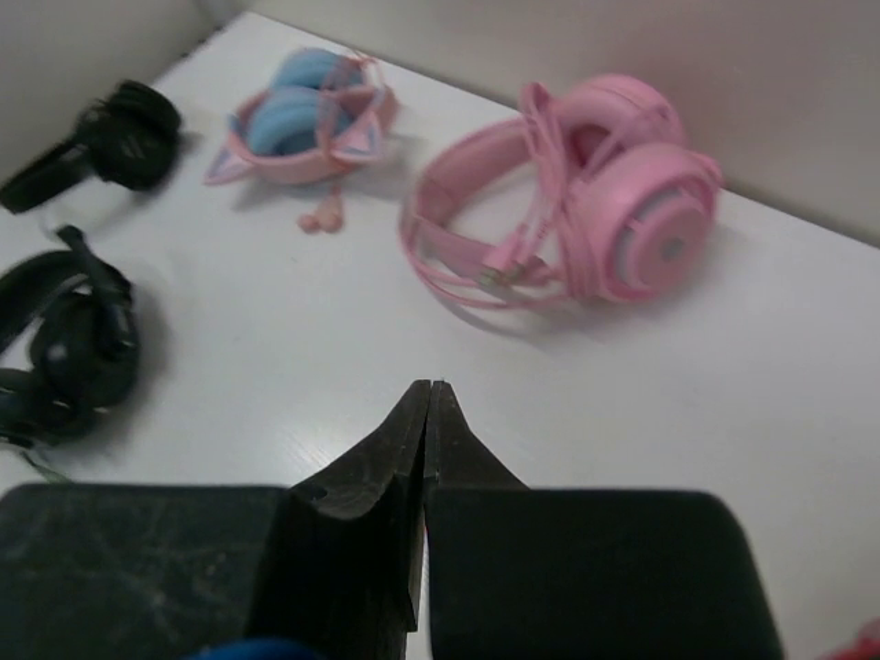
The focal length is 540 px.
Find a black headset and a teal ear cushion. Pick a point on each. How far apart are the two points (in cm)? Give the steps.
Black headset: pixel (84, 351), depth ≈ 38.2 cm
Teal ear cushion: pixel (282, 124), depth ≈ 44.5 cm
Difference in the image plane ≈ 22.2 cm
Depth difference = 44.5 - 38.2 = 6.3 cm
Straight-line distance = sqrt(difference in the image plane^2 + depth difference^2) = sqrt(22.2^2 + 6.3^2) = 23.1 cm
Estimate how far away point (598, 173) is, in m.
0.334
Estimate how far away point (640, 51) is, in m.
0.372
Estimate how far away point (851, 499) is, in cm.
30.1
